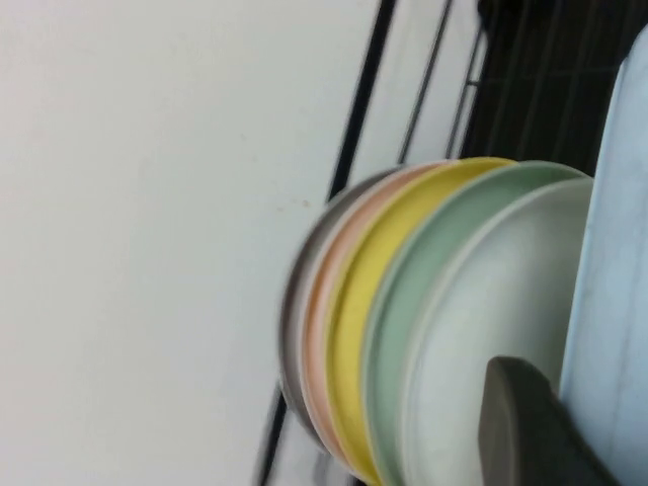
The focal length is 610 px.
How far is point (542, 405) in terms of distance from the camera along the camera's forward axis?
92 mm

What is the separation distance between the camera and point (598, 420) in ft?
0.324

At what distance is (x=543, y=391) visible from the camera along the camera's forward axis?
9.6 cm

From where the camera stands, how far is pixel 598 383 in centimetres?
9.6

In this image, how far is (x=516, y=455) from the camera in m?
0.080

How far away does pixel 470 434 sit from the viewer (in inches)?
6.44
